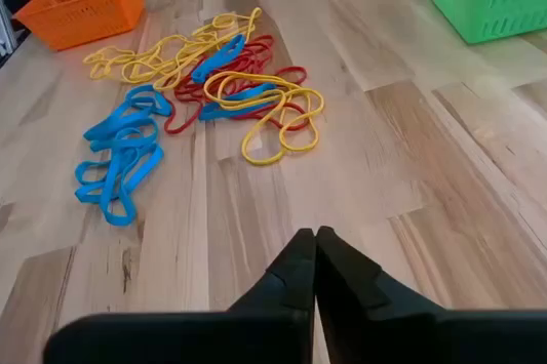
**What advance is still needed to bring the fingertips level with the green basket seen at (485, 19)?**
The green basket seen at (485, 19) is 185 mm ahead.

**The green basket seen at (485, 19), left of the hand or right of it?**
Right for the green basket seen at (485, 19).

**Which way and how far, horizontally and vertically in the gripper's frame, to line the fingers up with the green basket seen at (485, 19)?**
In the tool frame, pointing the fingers straight at the green basket seen at (485, 19) calls for a shift of 142 mm right and 85 mm up.

